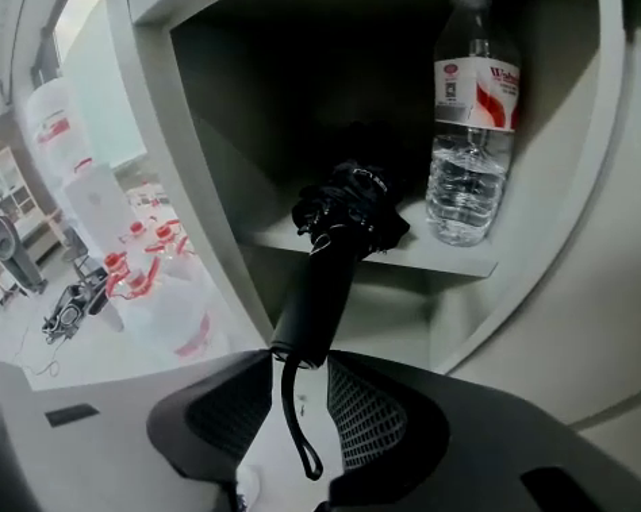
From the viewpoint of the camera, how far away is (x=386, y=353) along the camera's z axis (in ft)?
1.092

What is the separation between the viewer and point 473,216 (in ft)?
0.527

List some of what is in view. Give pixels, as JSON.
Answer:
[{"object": "black folded umbrella", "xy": [329, 266]}, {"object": "water bottle", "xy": [469, 107]}]

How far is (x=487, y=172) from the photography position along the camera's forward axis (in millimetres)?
132

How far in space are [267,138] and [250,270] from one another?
0.649 feet

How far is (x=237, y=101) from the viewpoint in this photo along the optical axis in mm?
200

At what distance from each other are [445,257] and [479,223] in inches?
1.84

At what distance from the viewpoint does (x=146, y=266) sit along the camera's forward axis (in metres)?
0.615

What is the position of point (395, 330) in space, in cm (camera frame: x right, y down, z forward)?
(14.0, 13.8, 36.1)

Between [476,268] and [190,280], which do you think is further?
[190,280]

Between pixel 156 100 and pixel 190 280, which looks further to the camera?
pixel 190 280

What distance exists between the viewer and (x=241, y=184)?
0.244m

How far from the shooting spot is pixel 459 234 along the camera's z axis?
17.9cm

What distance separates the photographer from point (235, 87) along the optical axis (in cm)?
19.0

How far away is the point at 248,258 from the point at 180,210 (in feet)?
0.362

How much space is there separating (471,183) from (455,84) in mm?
79

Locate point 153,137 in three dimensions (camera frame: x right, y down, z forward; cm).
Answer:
(-12.0, -8.6, 10.7)

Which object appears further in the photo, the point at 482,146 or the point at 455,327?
the point at 455,327
